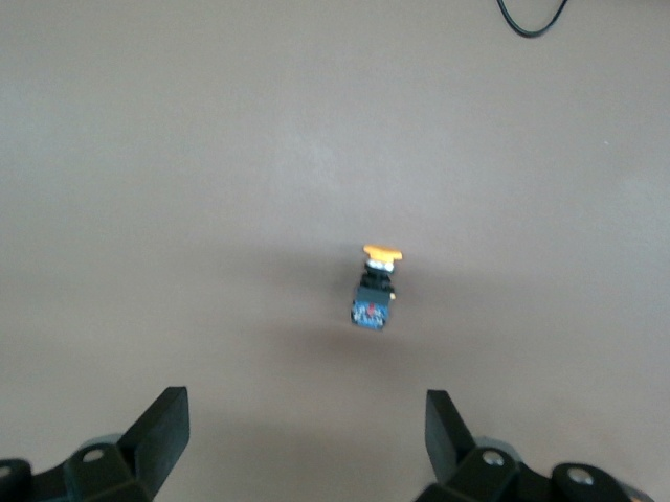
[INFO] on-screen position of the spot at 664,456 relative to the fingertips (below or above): Below.
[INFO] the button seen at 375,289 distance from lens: 40cm.
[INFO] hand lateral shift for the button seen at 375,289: Right by 5cm.
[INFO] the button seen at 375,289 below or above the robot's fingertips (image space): Above.
